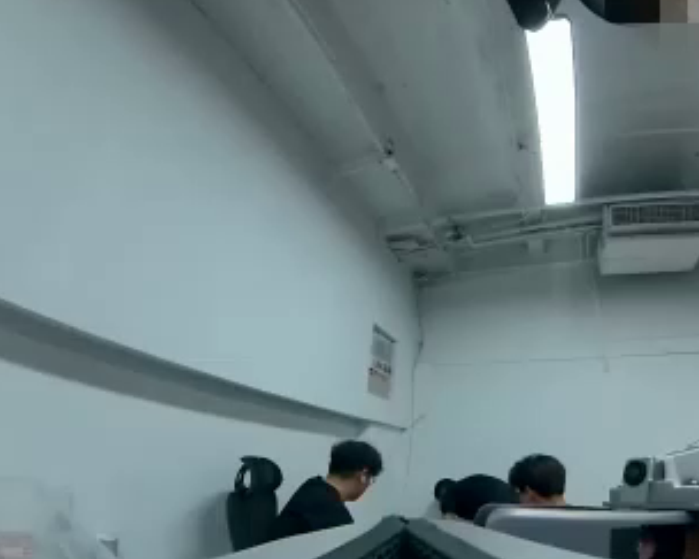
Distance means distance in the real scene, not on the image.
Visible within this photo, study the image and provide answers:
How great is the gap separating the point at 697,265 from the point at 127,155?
4.10 m

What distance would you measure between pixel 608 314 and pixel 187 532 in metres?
3.40

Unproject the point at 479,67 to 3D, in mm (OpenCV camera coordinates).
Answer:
(721, -1287, 1895)

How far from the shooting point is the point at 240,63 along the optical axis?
184.1 cm

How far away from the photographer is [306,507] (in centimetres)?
123.6

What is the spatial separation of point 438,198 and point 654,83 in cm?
178.1

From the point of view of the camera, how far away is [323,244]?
2295 millimetres

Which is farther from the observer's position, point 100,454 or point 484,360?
point 484,360

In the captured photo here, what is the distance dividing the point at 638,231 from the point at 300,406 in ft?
8.99

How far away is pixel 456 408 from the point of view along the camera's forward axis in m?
2.86

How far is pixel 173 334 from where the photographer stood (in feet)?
4.28

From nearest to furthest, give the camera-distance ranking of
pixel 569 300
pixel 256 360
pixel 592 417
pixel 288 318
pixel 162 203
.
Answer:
pixel 162 203, pixel 256 360, pixel 288 318, pixel 592 417, pixel 569 300

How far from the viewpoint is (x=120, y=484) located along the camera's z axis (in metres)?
1.08

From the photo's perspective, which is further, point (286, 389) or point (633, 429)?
point (633, 429)

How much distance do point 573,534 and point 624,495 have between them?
7.4 centimetres

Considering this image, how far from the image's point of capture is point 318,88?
203.2 cm

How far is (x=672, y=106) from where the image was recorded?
1.66m

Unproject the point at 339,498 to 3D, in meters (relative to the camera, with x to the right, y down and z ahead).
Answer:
(-0.068, 0.937, 1.325)

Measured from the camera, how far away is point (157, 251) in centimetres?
132.0

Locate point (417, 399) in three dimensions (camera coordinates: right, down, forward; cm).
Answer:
(62.6, 111.6, 308.7)

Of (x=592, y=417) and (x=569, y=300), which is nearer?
(x=592, y=417)

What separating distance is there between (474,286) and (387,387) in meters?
1.40

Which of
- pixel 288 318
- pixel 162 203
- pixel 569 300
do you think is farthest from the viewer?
pixel 569 300
